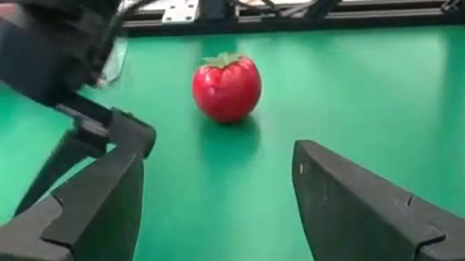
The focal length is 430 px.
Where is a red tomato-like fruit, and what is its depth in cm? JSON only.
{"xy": [227, 79], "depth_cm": 41.2}
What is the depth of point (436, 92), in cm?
45.7
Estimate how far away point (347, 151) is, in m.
0.389
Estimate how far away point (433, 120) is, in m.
0.416
